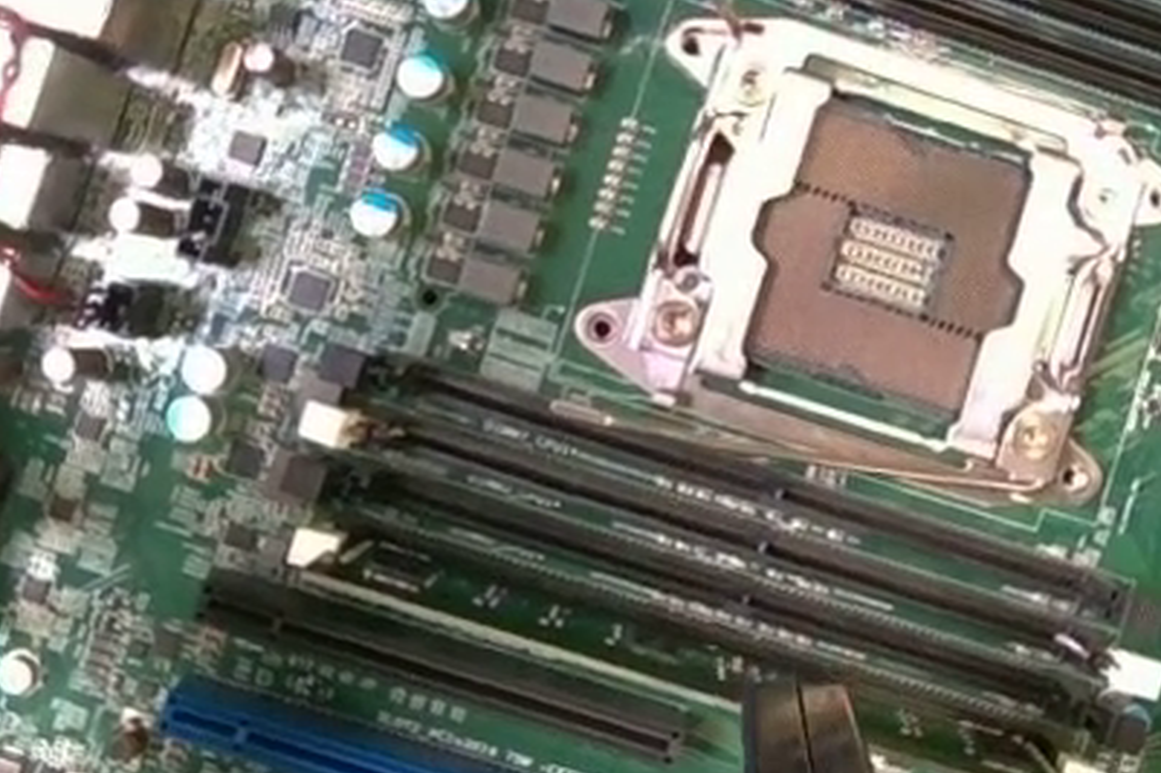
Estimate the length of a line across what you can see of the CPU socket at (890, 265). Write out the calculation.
True span ~ 8.3 cm
Endpoints: (673, 197), (1099, 330)
Span in the image = sqrt((1099 - 673)**2 + (330 - 197)**2) = 446 px
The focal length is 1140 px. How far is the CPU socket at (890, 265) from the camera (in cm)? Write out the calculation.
Depth = focal length * true span / span in the image = 1140 * 8.3 / 446 = 21.2 cm
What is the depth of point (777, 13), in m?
0.217
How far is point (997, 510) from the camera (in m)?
0.216
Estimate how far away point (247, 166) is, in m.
0.213
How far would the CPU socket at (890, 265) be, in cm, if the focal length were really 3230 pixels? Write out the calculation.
Depth = focal length * true span / span in the image = 3230 * 8.3 / 446 = 60.1 cm
